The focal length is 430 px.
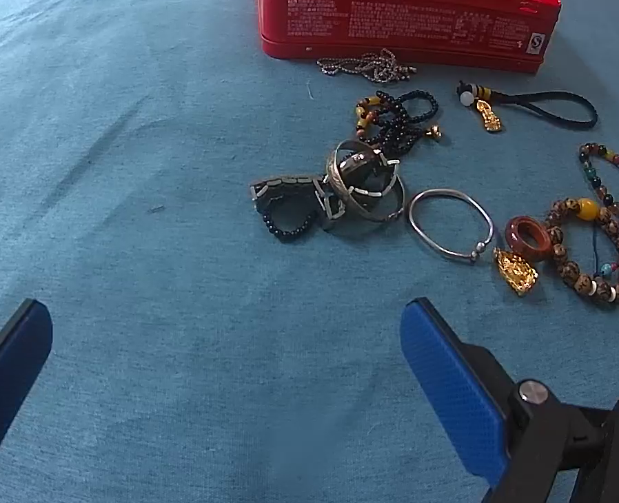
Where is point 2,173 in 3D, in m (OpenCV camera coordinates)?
(-0.183, -0.042, 0.203)

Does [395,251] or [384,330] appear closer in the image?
[384,330]

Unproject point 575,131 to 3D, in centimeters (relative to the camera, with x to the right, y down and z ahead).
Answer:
(21.4, -8.2, 27.7)

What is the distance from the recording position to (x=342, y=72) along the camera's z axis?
0.279 metres

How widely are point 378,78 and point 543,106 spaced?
141 millimetres

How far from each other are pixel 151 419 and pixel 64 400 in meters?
0.039

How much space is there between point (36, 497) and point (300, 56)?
0.307m

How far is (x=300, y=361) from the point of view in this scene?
0.569 feet

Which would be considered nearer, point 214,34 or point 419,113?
point 419,113

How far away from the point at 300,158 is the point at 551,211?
15.3 cm

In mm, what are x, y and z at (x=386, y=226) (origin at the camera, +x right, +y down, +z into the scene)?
(39, -12, 215)

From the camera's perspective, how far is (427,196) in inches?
8.95

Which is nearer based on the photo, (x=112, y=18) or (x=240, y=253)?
(x=240, y=253)

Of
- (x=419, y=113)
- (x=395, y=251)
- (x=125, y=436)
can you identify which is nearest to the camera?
(x=125, y=436)

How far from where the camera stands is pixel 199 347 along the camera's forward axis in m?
0.171

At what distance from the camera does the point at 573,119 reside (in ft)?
0.932

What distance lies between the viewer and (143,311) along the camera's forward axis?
176mm

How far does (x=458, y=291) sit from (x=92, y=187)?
19.7 centimetres

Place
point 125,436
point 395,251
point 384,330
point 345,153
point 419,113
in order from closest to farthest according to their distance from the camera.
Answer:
1. point 125,436
2. point 384,330
3. point 395,251
4. point 345,153
5. point 419,113

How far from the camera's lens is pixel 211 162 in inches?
8.81

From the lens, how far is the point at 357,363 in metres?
0.176

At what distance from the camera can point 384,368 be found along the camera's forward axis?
0.575ft

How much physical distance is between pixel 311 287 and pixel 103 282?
96 mm
